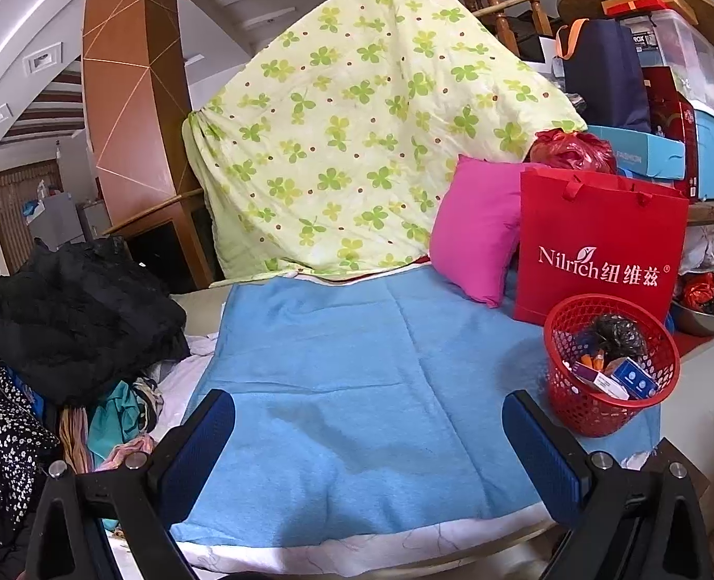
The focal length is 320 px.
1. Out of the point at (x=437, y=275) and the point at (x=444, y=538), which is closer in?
point at (x=444, y=538)
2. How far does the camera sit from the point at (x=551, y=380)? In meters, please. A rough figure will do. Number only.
0.42
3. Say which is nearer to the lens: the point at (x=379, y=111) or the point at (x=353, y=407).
point at (x=353, y=407)
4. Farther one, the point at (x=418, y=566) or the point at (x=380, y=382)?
point at (x=380, y=382)
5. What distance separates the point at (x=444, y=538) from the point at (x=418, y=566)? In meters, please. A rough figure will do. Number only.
0.08
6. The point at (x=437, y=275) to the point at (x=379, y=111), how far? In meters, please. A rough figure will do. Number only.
0.73
